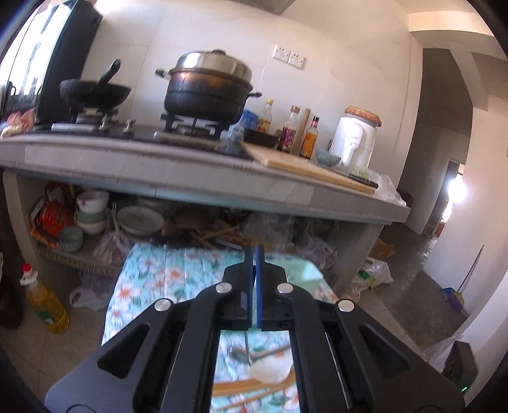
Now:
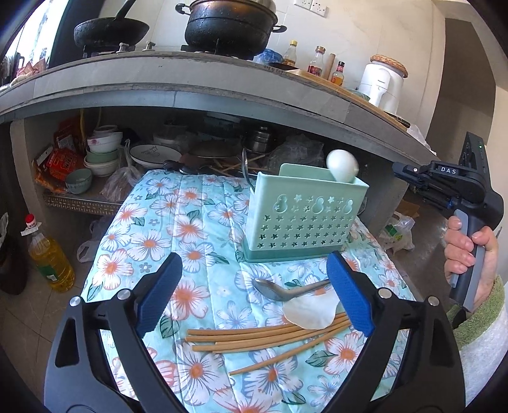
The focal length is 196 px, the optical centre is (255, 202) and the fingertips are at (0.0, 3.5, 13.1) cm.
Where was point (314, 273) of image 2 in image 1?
[275, 340]
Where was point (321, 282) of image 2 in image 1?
[281, 347]
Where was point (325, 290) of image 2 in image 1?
[284, 353]
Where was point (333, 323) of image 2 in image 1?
[287, 378]
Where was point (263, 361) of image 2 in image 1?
[237, 402]
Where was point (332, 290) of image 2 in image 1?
[289, 353]
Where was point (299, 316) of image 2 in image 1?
[261, 373]
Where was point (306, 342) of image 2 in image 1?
[268, 390]
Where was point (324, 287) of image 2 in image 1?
[283, 350]
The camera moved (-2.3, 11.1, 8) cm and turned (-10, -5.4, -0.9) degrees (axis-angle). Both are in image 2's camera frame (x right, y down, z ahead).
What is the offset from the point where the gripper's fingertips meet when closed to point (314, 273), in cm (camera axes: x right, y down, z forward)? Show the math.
Same point in image 1: (275, 340)
Lens distortion: large, but it has little effect on this depth
Without the rotation = (275, 340) rotated by (10, 5.4, 0.9) degrees = (289, 296)
Parallax in x = 289 - 314 = -25 px
Pixels from centre = 289 - 255 = 34 px
Depth = (focal length * move right - pixels from centre * move ahead) / parallax = (196 * (-2.3) - 34 * 8) / (-25) = (-450.8 - 272) / (-25) = -722.8 / (-25) = 28.9 cm
Right of the camera ≈ 9.4 cm
Down from the camera ≈ 11.4 cm
Offset = (right, down, depth) - fingertips = (9.4, 11.4, 28.9) - (0.0, 3.5, 13.1) = (9.4, 7.9, 15.8) cm
Is that point where the fingertips would close? no
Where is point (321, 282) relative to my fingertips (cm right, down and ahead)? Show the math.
Same point in image 1: (281, 347)
Lens distortion: too large to triangulate
Depth by eye ≈ 26.9 cm
Right of the camera ≈ 10.1 cm
Down from the camera ≈ 12.4 cm
Offset = (right, down, depth) - fingertips = (10.1, 12.4, 26.9) - (0.0, 3.5, 13.1) = (10.1, 8.9, 13.8) cm
Is that point where the fingertips would close? no
